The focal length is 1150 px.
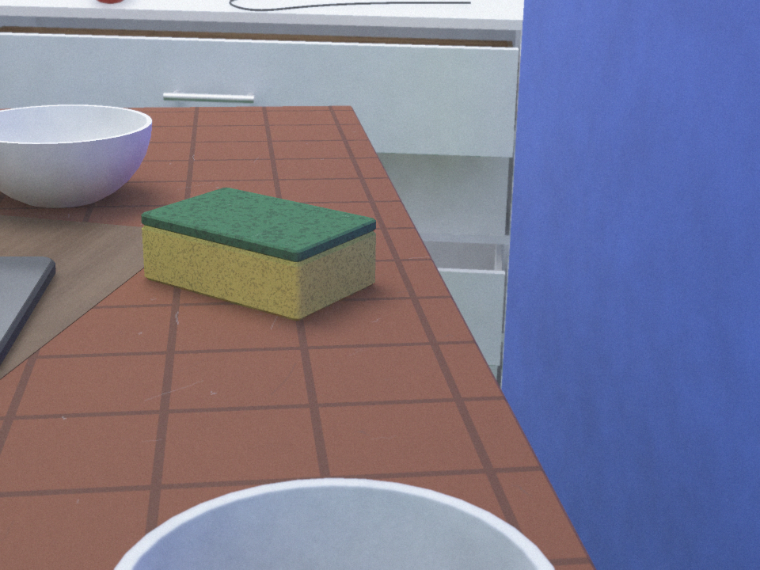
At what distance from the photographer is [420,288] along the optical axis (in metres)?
0.599

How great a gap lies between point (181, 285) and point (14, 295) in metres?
0.082

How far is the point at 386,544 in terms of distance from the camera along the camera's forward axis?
0.249 meters

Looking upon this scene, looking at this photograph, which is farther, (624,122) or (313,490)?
(624,122)

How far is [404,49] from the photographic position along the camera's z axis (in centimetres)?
150.0

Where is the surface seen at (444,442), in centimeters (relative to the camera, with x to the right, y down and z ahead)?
(2.5, 6.0, 43.9)

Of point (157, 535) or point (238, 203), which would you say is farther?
point (238, 203)

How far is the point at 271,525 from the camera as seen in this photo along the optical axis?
0.804 feet

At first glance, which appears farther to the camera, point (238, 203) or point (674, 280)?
point (674, 280)

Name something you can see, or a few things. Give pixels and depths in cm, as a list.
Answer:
- bowl (70,161): 68.7 cm

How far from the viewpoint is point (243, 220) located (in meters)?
0.584

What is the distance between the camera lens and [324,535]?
0.249 metres

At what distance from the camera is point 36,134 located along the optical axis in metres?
0.781

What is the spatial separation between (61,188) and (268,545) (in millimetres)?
497

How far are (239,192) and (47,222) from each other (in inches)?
5.47

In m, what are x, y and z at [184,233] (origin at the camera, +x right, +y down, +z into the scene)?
(-0.098, -0.026, 0.577)

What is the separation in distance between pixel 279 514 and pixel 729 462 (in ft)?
1.478

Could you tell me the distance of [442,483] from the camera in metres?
0.410
